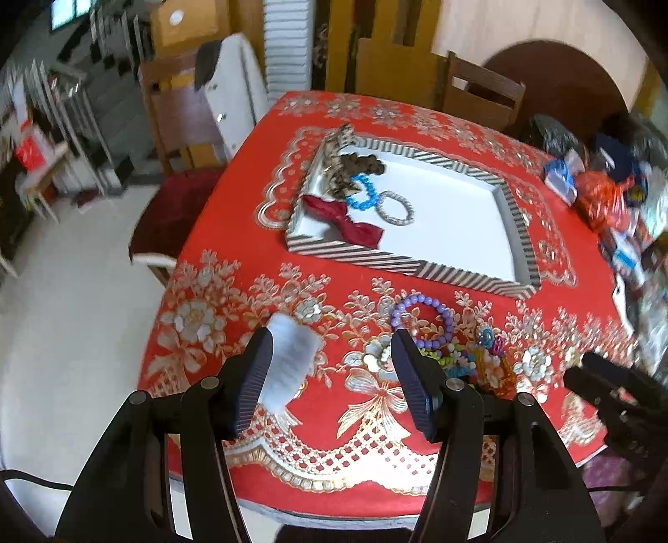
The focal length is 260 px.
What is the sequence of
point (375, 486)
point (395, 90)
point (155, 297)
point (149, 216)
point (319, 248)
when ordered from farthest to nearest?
point (155, 297), point (395, 90), point (149, 216), point (319, 248), point (375, 486)

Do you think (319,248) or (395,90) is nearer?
(319,248)

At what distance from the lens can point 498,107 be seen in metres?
0.749

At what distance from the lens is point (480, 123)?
0.829m

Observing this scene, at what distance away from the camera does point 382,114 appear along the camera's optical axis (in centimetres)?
51.8

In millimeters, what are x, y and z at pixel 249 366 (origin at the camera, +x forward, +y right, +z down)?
(86, -30, 34)

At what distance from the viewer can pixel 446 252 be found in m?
0.311

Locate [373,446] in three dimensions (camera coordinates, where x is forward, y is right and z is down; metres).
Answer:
(0.196, 0.040, 0.159)

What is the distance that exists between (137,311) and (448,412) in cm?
134.1

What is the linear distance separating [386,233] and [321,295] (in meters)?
0.119

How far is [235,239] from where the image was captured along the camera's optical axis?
0.991 ft

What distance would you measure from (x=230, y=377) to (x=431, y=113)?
74.0 cm

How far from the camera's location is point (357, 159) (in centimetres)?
36.6

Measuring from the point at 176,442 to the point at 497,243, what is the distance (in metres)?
0.478

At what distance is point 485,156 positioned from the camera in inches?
18.65

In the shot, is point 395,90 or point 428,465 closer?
point 428,465

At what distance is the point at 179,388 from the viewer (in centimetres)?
20.6

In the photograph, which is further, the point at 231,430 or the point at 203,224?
the point at 203,224

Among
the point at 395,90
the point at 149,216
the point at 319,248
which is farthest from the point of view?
the point at 395,90

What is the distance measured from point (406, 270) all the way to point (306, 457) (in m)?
0.218

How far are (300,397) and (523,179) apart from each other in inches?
24.91

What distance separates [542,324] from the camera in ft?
0.877

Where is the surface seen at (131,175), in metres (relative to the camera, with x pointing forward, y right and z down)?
(1.495, -1.600, -0.783)
